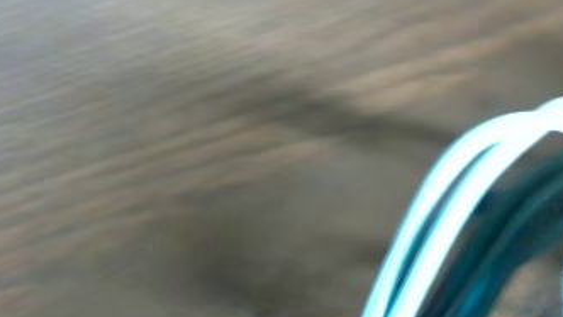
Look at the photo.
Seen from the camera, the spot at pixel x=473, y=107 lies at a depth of 13.3 inches.
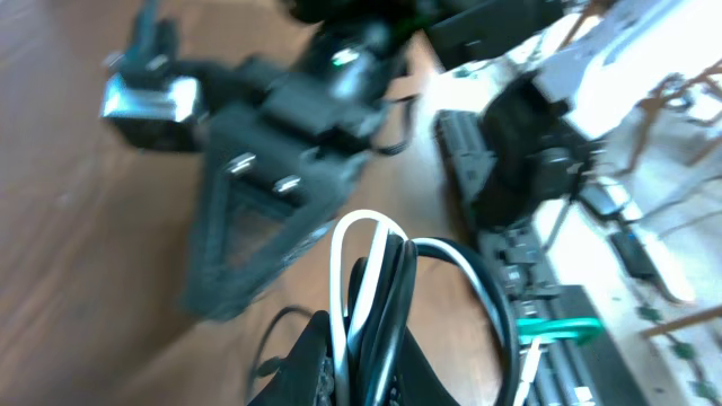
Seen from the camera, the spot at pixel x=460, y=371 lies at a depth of 12.2 inches.
